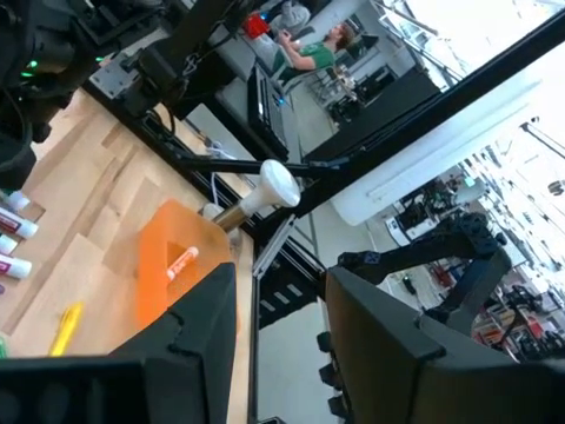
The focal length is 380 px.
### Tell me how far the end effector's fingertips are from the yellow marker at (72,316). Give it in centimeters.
That's about 35 centimeters.

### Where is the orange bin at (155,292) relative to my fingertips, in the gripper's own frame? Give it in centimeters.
You'd move 13 centimeters to the left, 19 centimeters down and 31 centimeters forward.

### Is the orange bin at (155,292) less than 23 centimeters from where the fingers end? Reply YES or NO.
NO

